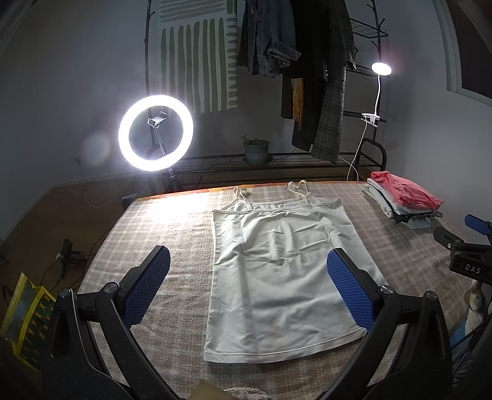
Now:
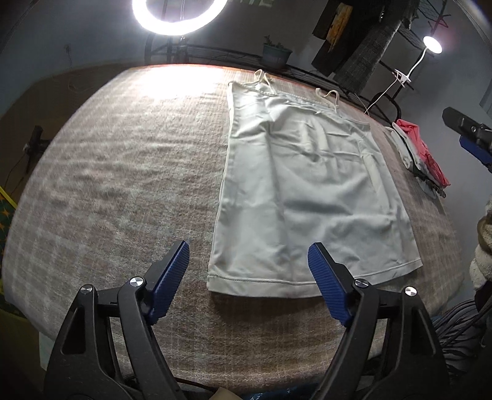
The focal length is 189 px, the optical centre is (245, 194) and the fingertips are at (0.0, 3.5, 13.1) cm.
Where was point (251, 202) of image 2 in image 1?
[229, 309]
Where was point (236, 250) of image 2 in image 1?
[220, 338]
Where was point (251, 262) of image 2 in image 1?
[229, 344]
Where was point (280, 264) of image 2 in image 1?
[246, 344]
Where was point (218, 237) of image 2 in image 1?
[208, 332]
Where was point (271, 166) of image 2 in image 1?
[241, 282]
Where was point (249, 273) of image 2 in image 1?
[227, 350]
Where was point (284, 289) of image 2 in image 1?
[250, 358]
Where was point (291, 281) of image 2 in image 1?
[255, 353]
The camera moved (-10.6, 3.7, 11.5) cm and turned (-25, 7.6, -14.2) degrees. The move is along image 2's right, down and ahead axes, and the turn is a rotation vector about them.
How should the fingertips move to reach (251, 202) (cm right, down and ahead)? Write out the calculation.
In image 1: (229, 309)
Lens distortion: too large to triangulate
Estimated depth ≈ 20.8 cm
Right of the camera = (x - centre x) × depth / focal length = (251 - 245) × 20.8 / 189 = 0.7 cm
Down from the camera = (y - centre y) × depth / focal length = (202 - 194) × 20.8 / 189 = 0.9 cm
Offset = (right, down, depth) - fingertips = (0.7, 0.9, 20.8) - (0.0, 3.5, 13.1) = (0.7, -2.6, 7.7) cm
If I closed now, would that point be between the fingertips? no
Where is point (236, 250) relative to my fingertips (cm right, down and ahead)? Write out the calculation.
In image 1: (220, 338)
Lens distortion: too large to triangulate
Estimated depth ≈ 17.5 cm
Right of the camera = (x - centre x) × depth / focal length = (236 - 245) × 17.5 / 189 = -0.8 cm
Down from the camera = (y - centre y) × depth / focal length = (250 - 194) × 17.5 / 189 = 5.2 cm
Offset = (right, down, depth) - fingertips = (-0.8, 5.2, 17.5) - (0.0, 3.5, 13.1) = (-0.8, 1.7, 4.4) cm
If I closed now, would that point be between the fingertips? no
